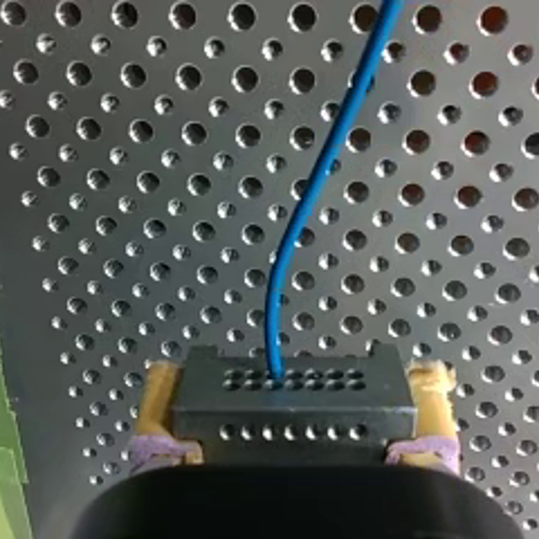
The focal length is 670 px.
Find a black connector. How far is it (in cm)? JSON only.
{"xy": [293, 418], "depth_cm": 11.2}
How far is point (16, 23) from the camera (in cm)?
23.5
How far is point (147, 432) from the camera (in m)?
0.12
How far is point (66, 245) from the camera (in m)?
0.28
